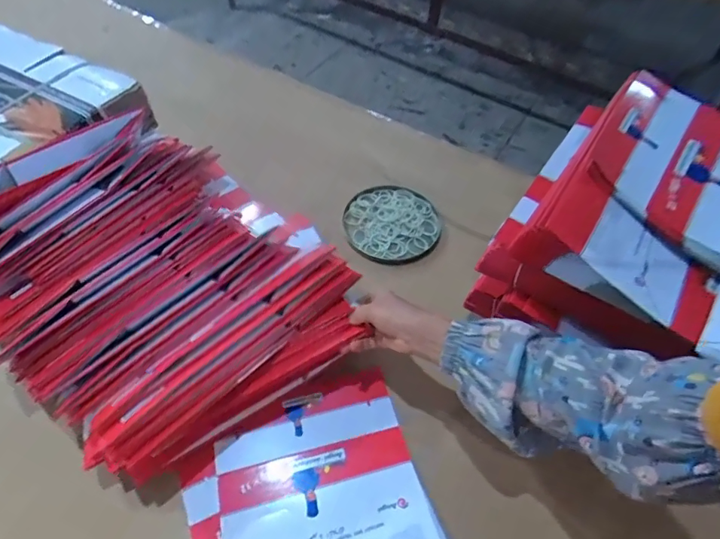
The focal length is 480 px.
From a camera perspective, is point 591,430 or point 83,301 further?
point 83,301

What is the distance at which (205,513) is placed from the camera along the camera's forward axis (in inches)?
22.00

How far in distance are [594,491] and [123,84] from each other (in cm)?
95.0

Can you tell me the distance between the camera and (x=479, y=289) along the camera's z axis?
0.651 metres

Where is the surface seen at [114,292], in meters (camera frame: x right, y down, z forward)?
(-0.329, 0.031, 0.639)

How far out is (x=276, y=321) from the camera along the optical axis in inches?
22.73

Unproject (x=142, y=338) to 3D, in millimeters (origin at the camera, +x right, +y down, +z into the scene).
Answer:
(-264, 84, 582)

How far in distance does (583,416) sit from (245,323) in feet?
1.239

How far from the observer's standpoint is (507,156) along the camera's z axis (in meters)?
2.025

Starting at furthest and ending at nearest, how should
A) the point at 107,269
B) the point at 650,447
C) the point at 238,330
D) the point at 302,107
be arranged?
the point at 302,107 > the point at 107,269 > the point at 238,330 > the point at 650,447

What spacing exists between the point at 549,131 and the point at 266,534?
1946 millimetres

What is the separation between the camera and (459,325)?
1.721 feet

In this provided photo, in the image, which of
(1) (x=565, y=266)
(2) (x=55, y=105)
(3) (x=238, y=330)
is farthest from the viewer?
(2) (x=55, y=105)

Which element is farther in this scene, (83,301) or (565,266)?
(83,301)

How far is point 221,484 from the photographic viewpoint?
577 mm

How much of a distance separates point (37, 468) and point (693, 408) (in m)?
0.931

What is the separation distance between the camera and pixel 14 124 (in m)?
0.744

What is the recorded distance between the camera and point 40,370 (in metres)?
0.591

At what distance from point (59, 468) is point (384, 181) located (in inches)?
30.43

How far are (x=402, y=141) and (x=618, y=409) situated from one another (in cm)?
59.5

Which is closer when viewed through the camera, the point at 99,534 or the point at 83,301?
the point at 83,301

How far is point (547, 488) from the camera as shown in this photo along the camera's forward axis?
58.2cm

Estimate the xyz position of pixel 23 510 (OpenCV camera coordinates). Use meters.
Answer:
(-0.538, 0.387, 0.766)
